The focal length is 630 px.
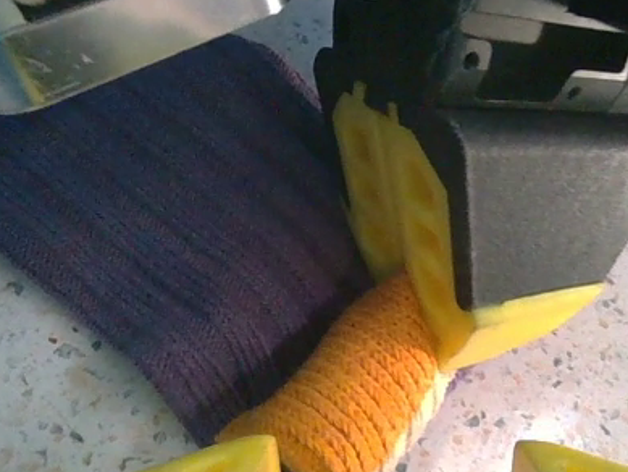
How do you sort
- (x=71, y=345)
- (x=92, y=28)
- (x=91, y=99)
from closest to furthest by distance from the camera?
1. (x=92, y=28)
2. (x=71, y=345)
3. (x=91, y=99)

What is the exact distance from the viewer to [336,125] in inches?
5.33

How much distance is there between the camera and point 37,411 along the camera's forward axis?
0.13 m

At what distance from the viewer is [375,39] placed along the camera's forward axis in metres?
0.11

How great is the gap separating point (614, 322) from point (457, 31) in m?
0.13

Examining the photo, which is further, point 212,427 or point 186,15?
point 212,427

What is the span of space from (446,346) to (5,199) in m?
0.10

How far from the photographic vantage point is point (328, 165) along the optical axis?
0.17 m

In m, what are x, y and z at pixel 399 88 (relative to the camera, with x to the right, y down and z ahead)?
(0.014, -0.024, 0.102)

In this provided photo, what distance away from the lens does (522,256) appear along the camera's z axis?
0.362 feet

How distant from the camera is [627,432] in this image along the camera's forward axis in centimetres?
16.5

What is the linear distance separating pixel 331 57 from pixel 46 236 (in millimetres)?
75

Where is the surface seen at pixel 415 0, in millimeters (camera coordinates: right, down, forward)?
(15, -35, 93)

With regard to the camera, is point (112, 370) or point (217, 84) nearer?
point (112, 370)

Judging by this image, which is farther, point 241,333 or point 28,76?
point 241,333

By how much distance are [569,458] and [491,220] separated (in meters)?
0.04

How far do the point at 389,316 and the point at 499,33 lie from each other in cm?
6.2

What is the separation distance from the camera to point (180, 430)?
0.14 meters

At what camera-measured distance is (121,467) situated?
0.434 ft

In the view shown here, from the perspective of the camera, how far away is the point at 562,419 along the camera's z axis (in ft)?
0.53

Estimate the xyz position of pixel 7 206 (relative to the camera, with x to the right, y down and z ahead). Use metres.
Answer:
(-0.068, -0.007, 0.148)

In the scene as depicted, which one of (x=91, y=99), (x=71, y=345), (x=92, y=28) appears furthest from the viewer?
(x=91, y=99)

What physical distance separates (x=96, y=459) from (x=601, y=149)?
0.12 m
